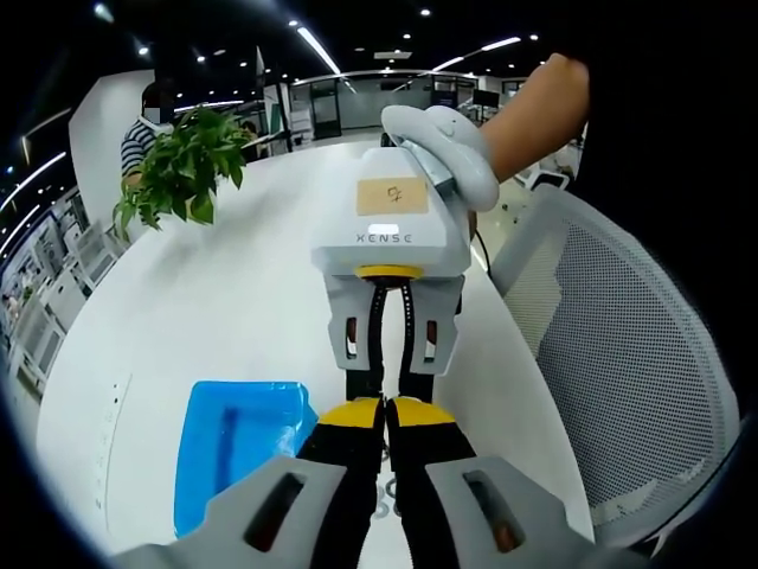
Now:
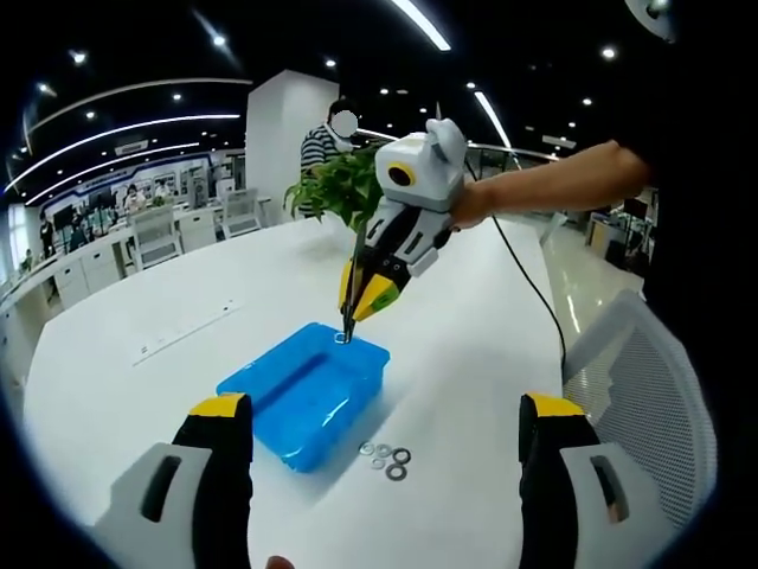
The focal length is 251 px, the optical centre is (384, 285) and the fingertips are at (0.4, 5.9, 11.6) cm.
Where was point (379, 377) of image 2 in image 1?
[307, 414]
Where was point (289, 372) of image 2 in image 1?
[216, 445]
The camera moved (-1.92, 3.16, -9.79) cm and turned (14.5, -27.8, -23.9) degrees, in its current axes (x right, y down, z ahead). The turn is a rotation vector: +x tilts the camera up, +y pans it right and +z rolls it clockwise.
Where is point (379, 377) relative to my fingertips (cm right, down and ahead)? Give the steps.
In image 1: (307, 414)
Lens distortion: noticeable, but triangulation still works here
Without the rotation = (307, 414) rotated by (-14.5, 27.8, 23.9) degrees = (363, 468)
Shift in y = 468 - 377 = 91 px
Pixels from centre = 468 - 285 = 183 px
Depth = (focal length * move down - pixels from centre * move ahead) / shift = (251 * 3.16 - 183 * (-9.79)) / 91 = (793.16 - (-1791.57)) / 91 = 2584.73 / 91 = 28.4 cm
Right of the camera ~ -0.6 cm
Down from the camera ~ 10.9 cm
Offset = (right, down, depth) - fingertips = (-0.6, 10.9, 28.4) - (0.4, 5.9, 11.6) = (-1.0, 5.0, 16.8) cm
Between the fingers? no
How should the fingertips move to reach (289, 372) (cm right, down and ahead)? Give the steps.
In image 1: (216, 445)
Lens distortion: too large to triangulate
Depth ~ 29.5 cm
Right of the camera ~ -12.3 cm
Down from the camera ~ 11.3 cm
Offset = (right, down, depth) - fingertips = (-12.3, 11.3, 29.5) - (0.4, 5.9, 11.6) = (-12.7, 5.4, 17.9) cm
Between the fingers? no
